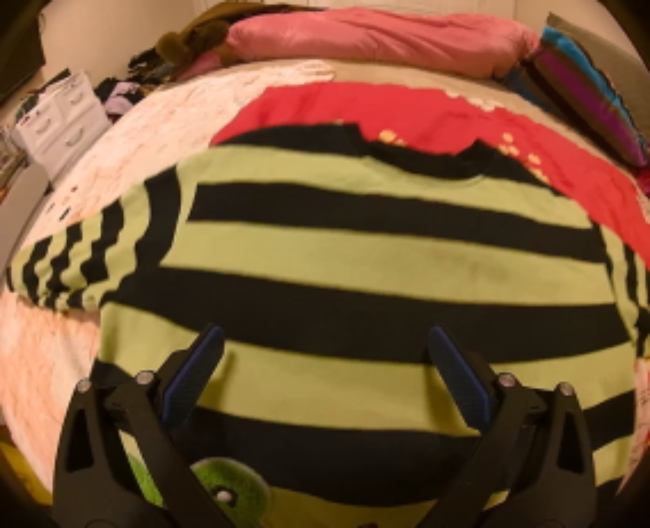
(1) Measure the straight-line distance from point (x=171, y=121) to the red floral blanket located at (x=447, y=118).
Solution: Around 18.4 inches.
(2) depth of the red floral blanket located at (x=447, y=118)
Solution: Around 10.1 inches.
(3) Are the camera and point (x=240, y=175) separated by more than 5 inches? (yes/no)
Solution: Yes.
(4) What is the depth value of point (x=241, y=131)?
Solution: Around 8.9 inches.
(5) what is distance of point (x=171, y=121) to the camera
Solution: Around 14.0 inches.
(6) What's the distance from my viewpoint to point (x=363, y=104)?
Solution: Around 10.8 inches.
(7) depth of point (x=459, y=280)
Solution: Around 5.6 inches.
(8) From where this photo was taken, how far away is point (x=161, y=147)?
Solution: Around 11.6 inches.
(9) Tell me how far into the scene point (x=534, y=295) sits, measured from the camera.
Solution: Around 5.1 inches.
